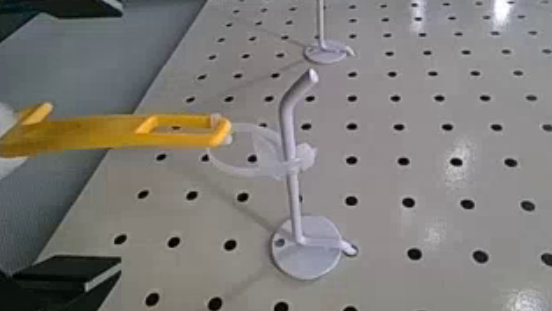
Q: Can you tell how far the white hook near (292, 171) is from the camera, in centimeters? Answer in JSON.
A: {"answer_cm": 13.4}
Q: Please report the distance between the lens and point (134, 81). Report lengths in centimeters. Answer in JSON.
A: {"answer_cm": 35.7}
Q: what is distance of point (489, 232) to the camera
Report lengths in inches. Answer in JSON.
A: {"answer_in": 6.8}
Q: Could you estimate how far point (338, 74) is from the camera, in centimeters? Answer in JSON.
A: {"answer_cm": 27.6}
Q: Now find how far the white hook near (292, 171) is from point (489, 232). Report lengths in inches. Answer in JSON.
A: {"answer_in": 4.2}
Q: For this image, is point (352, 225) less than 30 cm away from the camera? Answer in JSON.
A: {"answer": true}
